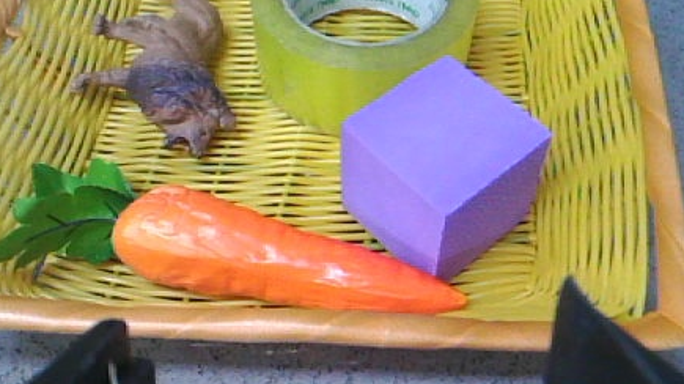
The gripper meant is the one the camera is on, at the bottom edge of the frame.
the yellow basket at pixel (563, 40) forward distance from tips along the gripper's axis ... 28.2 centimetres.
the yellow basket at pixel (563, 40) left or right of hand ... Right.
